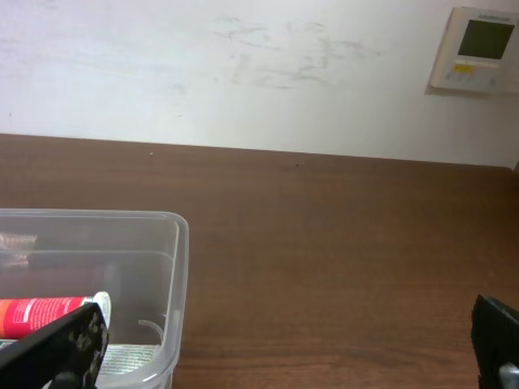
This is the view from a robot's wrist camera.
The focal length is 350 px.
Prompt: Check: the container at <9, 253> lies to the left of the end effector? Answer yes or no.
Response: Yes

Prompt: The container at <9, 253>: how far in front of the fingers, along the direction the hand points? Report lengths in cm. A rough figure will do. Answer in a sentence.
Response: Along the gripper's pointing direction, the container at <9, 253> lies ahead of the fingertips by 15 cm.

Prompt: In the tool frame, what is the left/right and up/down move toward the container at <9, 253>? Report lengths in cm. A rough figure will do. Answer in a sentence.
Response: It's 20 cm to the left and 8 cm down in the gripper's frame.

